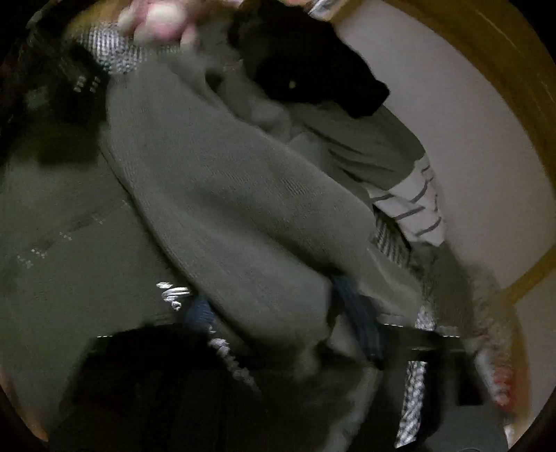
point 451,210 depth estimate: 30.9 inches
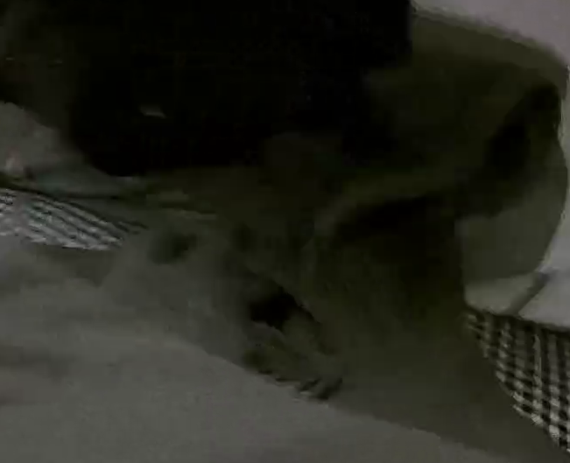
point 553,293 depth estimate: 15.4 inches
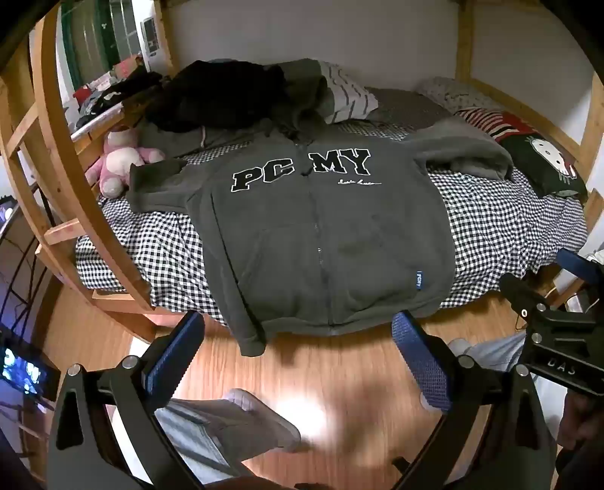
point 122,178 depth estimate: 26.4 inches
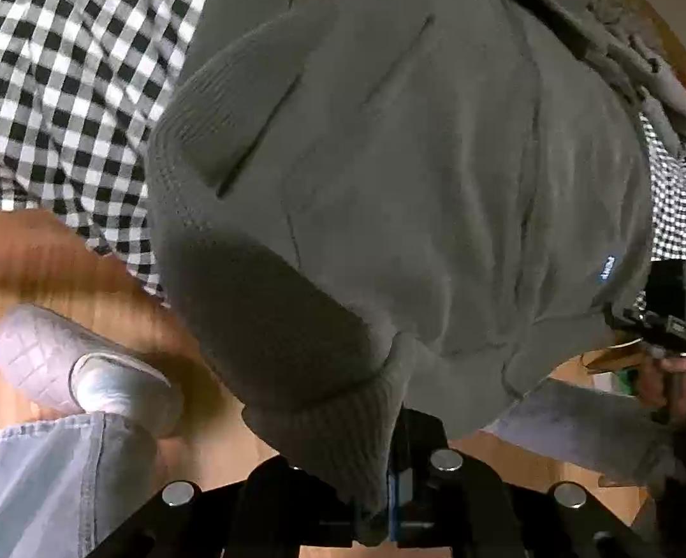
point 119,240 depth estimate: 7.1 inches
